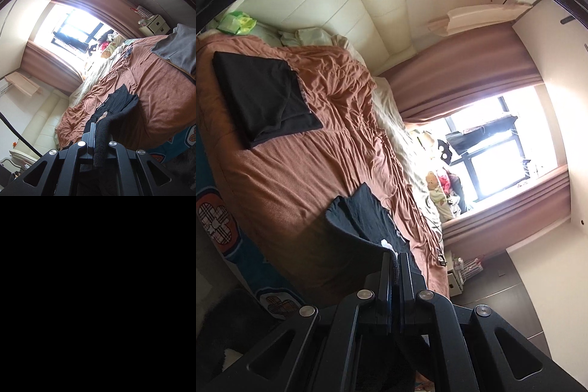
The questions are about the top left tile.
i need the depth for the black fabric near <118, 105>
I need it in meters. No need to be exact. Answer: Close to 0.48 meters.
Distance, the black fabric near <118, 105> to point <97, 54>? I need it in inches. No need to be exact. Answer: Around 73 inches, point to point.
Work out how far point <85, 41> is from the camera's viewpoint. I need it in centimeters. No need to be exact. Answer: I'd say 243 centimeters.
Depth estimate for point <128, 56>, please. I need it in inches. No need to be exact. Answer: Roughly 30 inches from the viewpoint.
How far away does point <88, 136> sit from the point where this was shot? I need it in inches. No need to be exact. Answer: 4 inches.
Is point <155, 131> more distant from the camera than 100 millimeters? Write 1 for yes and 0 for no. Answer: 1
